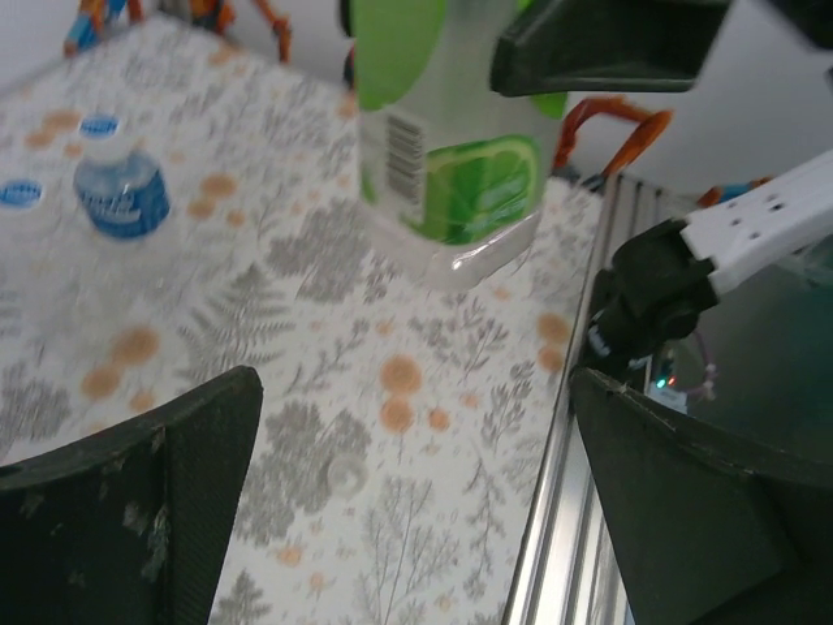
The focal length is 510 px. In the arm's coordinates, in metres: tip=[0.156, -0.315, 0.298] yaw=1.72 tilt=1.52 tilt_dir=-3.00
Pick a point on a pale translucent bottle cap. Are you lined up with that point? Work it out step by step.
Pale translucent bottle cap: pixel (345, 472)
Spot straight below the gripper: (349, 569)
Gap right in the picture ~ -0.009 m
Gap up in the picture ~ 0.073 m
Picture right, in the arm's axes = (cos(yaw), sin(yaw)) = (cos(1.72), sin(1.72)) = (-0.149, 0.989)
Picture up, in the arm's axes = (-sin(yaw), cos(yaw)) = (-0.989, -0.149)
Move = gap right * picture right + gap up * picture up = -0.009 * (-0.149, 0.989) + 0.073 * (-0.989, -0.149) = (-0.071, -0.020) m
Goal = tip + move = (0.156, -0.315) + (-0.071, -0.020) = (0.085, -0.335) m
Length of the move = sqrt((-0.071)**2 + (-0.020)**2) = 0.074 m
Lined up (within 0.02 m)? 0.074 >= 0.02, so no
